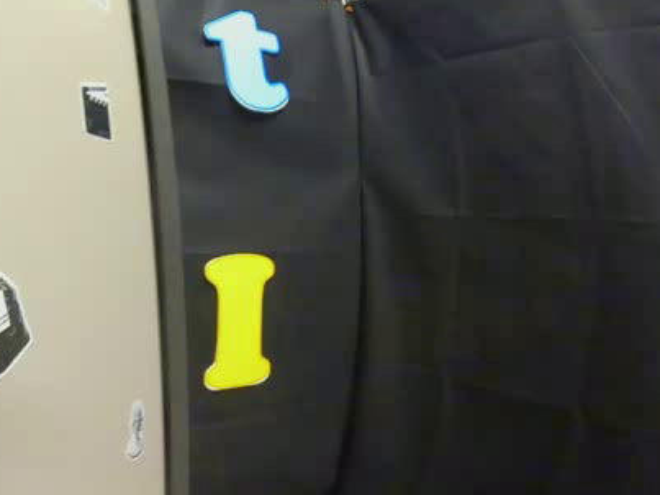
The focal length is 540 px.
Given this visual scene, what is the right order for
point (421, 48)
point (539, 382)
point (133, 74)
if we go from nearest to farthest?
point (133, 74)
point (539, 382)
point (421, 48)

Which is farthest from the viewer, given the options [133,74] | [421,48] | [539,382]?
[421,48]

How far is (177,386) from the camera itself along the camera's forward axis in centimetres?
45.0

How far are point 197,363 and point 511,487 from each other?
80.8cm

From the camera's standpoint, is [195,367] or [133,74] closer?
[133,74]

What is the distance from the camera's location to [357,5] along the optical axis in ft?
4.805

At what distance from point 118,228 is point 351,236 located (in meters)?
1.085

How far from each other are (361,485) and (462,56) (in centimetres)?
129.3

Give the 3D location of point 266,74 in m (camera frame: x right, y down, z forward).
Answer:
(-0.125, -0.489, 1.281)

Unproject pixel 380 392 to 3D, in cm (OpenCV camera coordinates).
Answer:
(15.5, 42.5, 139.7)

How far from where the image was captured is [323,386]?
1.387 meters

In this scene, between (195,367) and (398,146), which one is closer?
(195,367)

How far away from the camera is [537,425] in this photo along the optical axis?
1041 millimetres

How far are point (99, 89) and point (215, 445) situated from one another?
1.085 metres

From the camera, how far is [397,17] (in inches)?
53.24

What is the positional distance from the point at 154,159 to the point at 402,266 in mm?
1015

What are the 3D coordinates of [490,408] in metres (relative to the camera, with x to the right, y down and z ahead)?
(0.395, 0.385, 1.148)

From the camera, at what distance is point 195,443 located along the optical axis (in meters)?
1.158

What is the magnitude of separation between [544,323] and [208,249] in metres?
0.758

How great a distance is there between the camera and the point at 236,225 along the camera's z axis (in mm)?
1219

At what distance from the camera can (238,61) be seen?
1221 mm

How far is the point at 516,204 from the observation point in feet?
3.696

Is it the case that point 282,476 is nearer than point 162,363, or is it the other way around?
point 162,363
